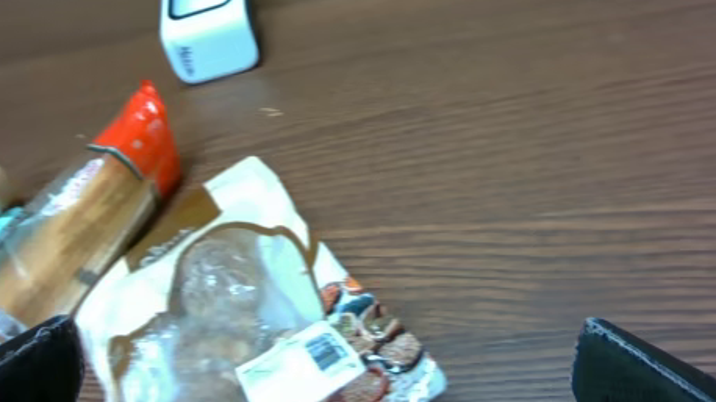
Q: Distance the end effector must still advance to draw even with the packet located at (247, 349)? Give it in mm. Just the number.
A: 109
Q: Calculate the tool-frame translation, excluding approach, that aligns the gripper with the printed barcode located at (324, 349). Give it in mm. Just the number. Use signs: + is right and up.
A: (-1, -100)
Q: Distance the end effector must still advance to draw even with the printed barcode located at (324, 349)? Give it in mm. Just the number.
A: 98
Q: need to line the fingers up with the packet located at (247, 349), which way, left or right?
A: left
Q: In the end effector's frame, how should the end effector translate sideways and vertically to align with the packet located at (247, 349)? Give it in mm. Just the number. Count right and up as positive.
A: (-38, -111)
